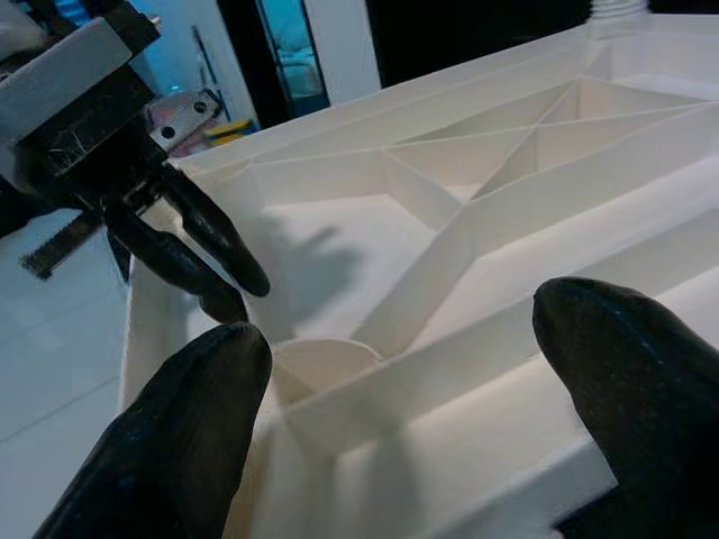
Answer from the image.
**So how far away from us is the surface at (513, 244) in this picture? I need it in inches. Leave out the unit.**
8.9

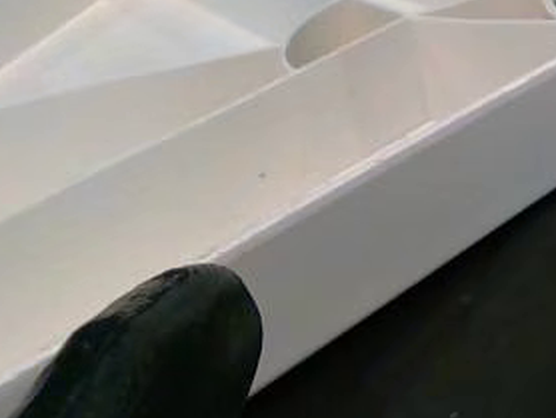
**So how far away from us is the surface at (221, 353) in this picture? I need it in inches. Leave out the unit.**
3.5

